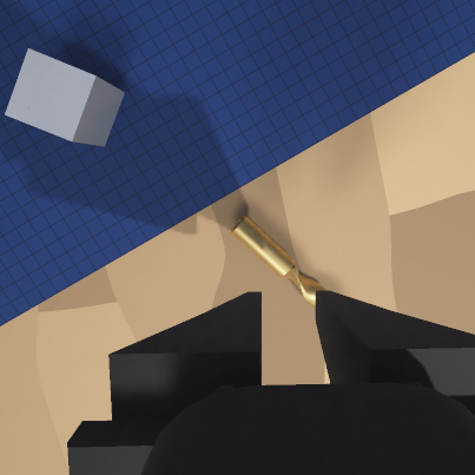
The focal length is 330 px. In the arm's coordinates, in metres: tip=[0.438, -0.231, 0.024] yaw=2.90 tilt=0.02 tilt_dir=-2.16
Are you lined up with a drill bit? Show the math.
Drill bit: at (275, 257)
Spot straight below the gripper: (282, 275)
Offset right in the picture ≈ -0.003 m
Offset up in the picture ≈ 0.009 m
Picture right, in the arm's axes = (cos(yaw), sin(yaw)) = (cos(2.90), sin(2.90)) = (-0.971, 0.239)
Picture up, in the arm's axes = (-sin(yaw), cos(yaw)) = (-0.239, -0.971)
Move = offset right · picture right + offset up · picture up = -0.003 · (-0.971, 0.239) + 0.009 · (-0.239, -0.971) = (0.001, -0.009) m
Goal = tip + move = (0.438, -0.231) + (0.001, -0.009) = (0.439, -0.240) m
Length of the move = √(0.001² + (-0.009)²) = 0.009 m
Lined up (within 0.02 m)? 0.009 < 0.02, so yes
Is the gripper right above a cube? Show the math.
Cube: at (64, 100)
Spot straight below the gripper: (282, 275)
Offset right in the picture ≈ -0.095 m
Offset up in the picture ≈ 0.086 m
Picture right, in the arm's axes = (cos(yaw), sin(yaw)) = (cos(2.90), sin(2.90)) = (-0.971, 0.239)
Picture up, in the arm's axes = (-sin(yaw), cos(yaw)) = (-0.239, -0.971)
Move = offset right · picture right + offset up · picture up = -0.095 · (-0.971, 0.239) + 0.086 · (-0.239, -0.971) = (0.072, -0.106) m
Goal = tip + move = (0.438, -0.231) + (0.072, -0.106) = (0.510, -0.337) m
Length of the move = √(0.072² + (-0.106)²) = 0.128 m
Lined up (within 0.02 m)? 0.128 ≥ 0.02, so no
